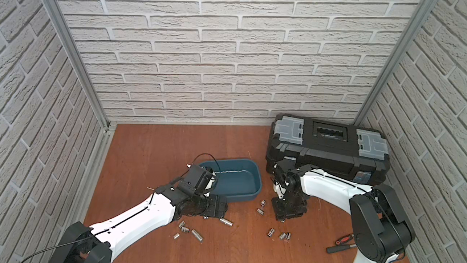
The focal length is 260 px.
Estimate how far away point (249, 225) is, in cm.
92.4
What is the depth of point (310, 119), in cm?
100.6
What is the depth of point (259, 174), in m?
0.985
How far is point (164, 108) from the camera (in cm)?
121.4
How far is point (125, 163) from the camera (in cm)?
109.1
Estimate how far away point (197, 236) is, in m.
0.889
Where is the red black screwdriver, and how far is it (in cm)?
(343, 243), 87.6 cm
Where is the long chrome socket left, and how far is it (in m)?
(195, 233), 0.895 m
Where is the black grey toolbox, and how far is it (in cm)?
(352, 149), 91.2 cm
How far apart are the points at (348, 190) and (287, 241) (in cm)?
40.2
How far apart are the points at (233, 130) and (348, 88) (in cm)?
52.2
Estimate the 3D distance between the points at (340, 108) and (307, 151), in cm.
42.2
